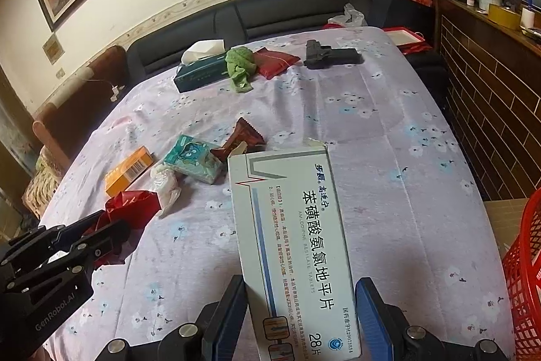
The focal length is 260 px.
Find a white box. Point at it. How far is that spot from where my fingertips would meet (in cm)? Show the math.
Where the fingertips would meet: at (302, 285), depth ≈ 12.9 cm
White box: at (294, 261), depth ≈ 11.3 cm
Ahead = object depth − fingertip depth = 11.3 − 12.9 = -1.6 cm
Right of the fingertips ≈ -0.4 cm
Down from the fingertips ≈ -1.6 cm
Total distance = √(ahead² + right² + down²) = √((-1.6)² + (-0.4)² + (-1.6)²) = 2.3 cm
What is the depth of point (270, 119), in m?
0.375
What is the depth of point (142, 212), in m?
0.174
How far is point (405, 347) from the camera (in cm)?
7.4
